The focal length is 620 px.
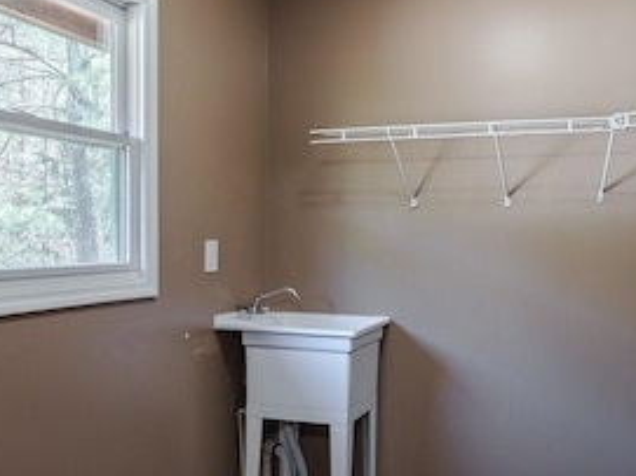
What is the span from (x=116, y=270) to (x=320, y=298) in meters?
0.93

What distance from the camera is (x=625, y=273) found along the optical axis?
88.6 inches

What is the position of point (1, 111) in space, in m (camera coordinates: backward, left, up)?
(-1.84, 0.81, 0.33)

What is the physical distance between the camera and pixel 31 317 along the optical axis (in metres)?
1.87

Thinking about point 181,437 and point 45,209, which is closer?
point 45,209

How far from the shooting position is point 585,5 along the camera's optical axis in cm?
233

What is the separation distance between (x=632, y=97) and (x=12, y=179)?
2.12 metres

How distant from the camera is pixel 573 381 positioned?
7.63 feet

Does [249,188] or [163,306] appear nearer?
[163,306]

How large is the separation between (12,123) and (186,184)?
26.8 inches

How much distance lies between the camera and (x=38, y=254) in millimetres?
1983

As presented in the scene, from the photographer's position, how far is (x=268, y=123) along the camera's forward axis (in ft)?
9.60

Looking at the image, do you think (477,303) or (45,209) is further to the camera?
(477,303)

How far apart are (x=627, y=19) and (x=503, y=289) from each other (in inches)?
46.6

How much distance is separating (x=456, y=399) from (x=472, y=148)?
3.49ft

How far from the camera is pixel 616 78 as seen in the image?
227 centimetres

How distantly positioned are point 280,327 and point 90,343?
67cm

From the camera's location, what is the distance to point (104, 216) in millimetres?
2213

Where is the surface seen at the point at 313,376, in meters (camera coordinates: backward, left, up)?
(-2.40, -0.01, -0.53)

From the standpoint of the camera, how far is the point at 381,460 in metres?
2.67

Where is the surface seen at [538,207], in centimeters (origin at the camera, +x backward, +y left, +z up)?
(-239, -91, 12)
